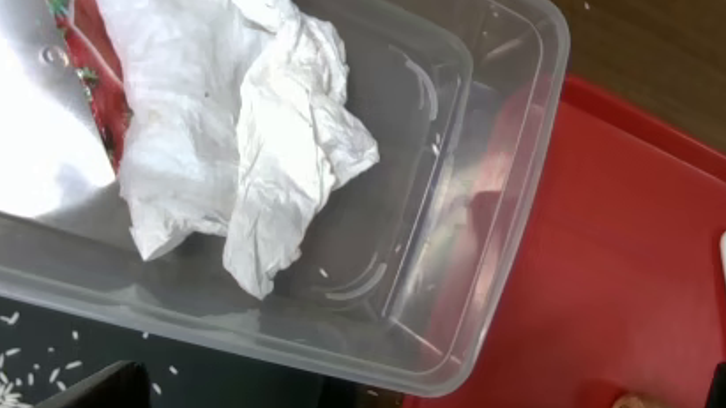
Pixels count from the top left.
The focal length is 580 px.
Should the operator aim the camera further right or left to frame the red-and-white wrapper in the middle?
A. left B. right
A

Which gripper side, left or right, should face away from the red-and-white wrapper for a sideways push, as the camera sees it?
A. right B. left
A

